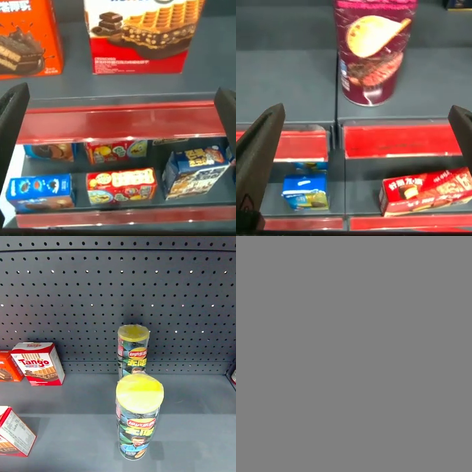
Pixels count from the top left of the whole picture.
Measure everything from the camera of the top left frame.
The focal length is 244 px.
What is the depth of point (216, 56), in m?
0.269
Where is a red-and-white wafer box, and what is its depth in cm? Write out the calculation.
Pixel: (143, 16)
Opposite edges: (86, 23), (197, 23)
Size in pixels = 197 - 86 = 111 px
Physical size: about 9.3 cm
Distance = focal length * physical size / size in pixels = 244 * 9.3 / 111 = 20.4 cm
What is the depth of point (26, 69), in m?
0.239
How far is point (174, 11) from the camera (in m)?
0.196
